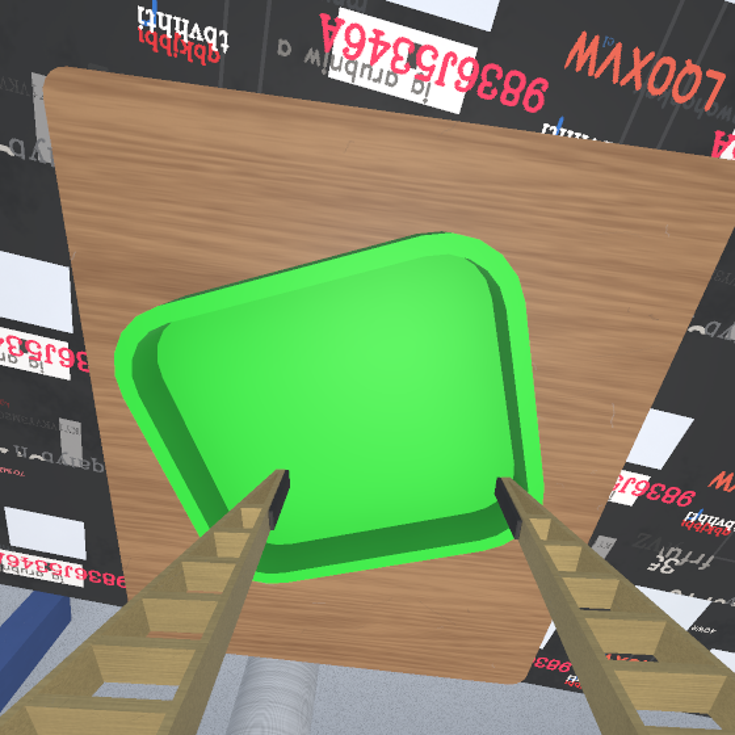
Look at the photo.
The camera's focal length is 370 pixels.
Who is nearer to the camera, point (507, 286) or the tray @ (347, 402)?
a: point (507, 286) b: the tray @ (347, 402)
a
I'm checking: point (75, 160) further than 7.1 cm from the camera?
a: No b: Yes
b
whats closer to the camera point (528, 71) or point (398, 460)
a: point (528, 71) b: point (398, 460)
a
